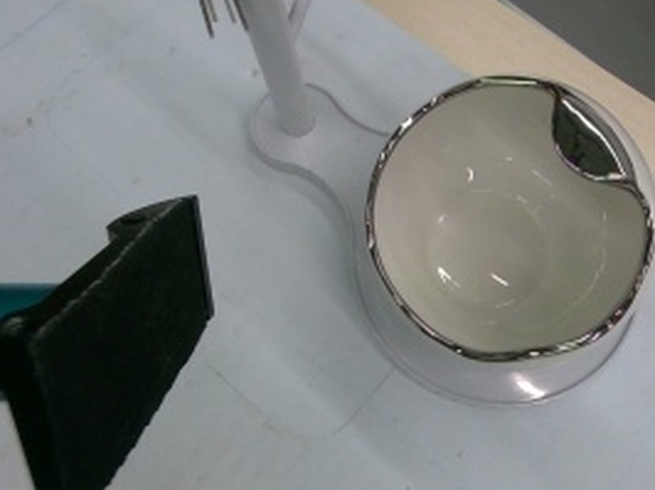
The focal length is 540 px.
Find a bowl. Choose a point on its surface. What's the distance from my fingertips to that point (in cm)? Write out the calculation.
Where the fingertips would meet: at (445, 225), depth ~ 11.2 cm
Bowl: at (510, 210), depth ~ 31.1 cm
Ahead = object depth - fingertip depth = 31.1 - 11.2 = 19.9 cm
Right of the fingertips ~ 5.4 cm
Down from the fingertips ~ 0.3 cm
Total distance = sqrt(ahead**2 + right**2 + down**2) = sqrt(19.9**2 + 5.4**2 + 0.3**2) = 20.6 cm
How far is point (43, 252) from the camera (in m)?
0.31
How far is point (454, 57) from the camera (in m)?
0.38
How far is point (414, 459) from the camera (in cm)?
27.9
